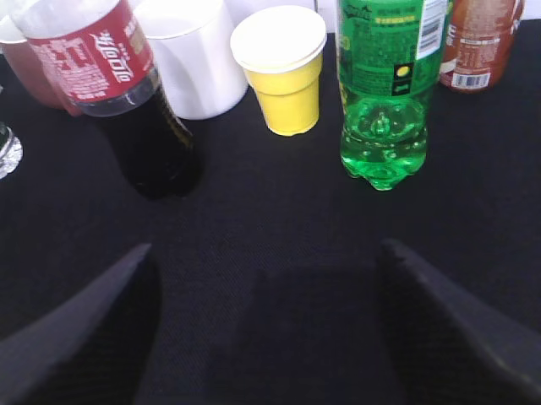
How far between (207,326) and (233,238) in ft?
0.20

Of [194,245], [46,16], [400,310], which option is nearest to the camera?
[400,310]

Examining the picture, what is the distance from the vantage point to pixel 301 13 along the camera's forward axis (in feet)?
1.04

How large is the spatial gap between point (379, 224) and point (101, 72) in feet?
0.63

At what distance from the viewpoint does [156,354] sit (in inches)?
9.88

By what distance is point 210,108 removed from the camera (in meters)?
0.36

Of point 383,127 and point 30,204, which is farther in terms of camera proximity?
point 30,204

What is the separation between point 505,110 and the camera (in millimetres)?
300

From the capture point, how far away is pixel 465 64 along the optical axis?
12.09 inches

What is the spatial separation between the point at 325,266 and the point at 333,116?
0.13 m

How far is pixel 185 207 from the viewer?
310 mm

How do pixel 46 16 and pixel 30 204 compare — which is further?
pixel 30 204

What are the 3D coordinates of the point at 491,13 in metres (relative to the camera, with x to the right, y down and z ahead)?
(0.147, -0.117, 0.281)

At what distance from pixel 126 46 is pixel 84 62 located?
0.03 metres

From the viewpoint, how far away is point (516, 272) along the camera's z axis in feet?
0.77

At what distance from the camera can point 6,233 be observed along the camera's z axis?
33.3 centimetres

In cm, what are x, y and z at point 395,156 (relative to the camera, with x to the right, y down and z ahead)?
(7.9, -2.0, 26.6)

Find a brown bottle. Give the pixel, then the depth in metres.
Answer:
(483,43), 0.294 metres
